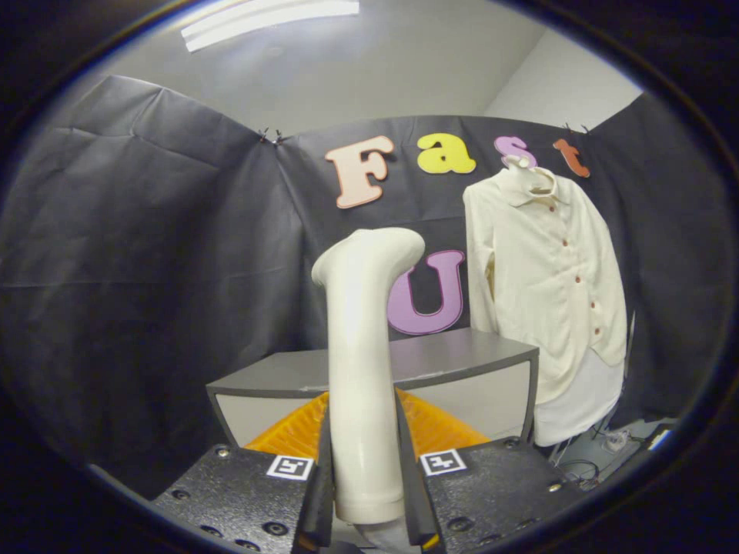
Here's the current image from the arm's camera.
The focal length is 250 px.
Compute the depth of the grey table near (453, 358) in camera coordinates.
The grey table near (453, 358) sits about 34.3cm away.
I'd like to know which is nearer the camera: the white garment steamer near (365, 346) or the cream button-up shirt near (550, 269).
I'd say the white garment steamer.
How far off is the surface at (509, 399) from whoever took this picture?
The surface at (509, 399) sits about 27.7cm away.
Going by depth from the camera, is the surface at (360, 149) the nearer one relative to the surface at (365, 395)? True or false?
false
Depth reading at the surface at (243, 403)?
It's 29.4cm away.
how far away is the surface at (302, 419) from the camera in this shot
10.3cm or so.
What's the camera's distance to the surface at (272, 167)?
Estimated at 86.3cm.
